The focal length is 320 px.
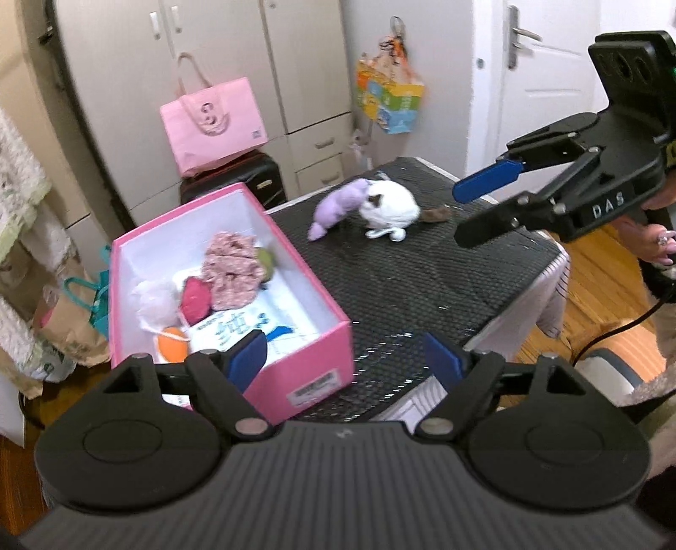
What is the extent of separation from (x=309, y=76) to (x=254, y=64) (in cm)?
24.5

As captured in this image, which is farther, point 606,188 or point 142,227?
point 142,227

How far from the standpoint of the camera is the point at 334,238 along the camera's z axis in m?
0.475

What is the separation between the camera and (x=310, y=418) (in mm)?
280

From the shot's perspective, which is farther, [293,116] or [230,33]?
[293,116]

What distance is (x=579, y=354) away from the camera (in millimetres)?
648

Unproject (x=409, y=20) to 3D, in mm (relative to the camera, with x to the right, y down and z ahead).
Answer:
(222, -789, 797)

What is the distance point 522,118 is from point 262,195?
969mm

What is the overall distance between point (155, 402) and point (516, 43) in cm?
111.0

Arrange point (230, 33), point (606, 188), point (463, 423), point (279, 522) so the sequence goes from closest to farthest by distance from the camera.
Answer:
point (279, 522) < point (463, 423) < point (606, 188) < point (230, 33)

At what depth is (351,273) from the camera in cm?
41.9

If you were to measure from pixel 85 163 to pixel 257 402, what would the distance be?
4.213 feet

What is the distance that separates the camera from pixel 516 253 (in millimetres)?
409

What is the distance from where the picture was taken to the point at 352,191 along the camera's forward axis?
427 mm

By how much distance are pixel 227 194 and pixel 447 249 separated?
1.041 ft

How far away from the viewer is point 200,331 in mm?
348

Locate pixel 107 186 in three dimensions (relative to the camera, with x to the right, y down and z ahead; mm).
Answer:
(-992, -318, 1039)

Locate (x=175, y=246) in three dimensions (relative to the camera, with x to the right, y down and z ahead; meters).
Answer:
(-0.237, -0.022, 0.405)

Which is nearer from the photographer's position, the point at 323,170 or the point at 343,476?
the point at 343,476

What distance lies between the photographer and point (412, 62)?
893 millimetres

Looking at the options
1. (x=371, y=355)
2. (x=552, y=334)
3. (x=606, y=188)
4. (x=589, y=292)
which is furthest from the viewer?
(x=589, y=292)

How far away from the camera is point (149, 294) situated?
1.033 feet

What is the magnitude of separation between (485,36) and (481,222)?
85.7 cm
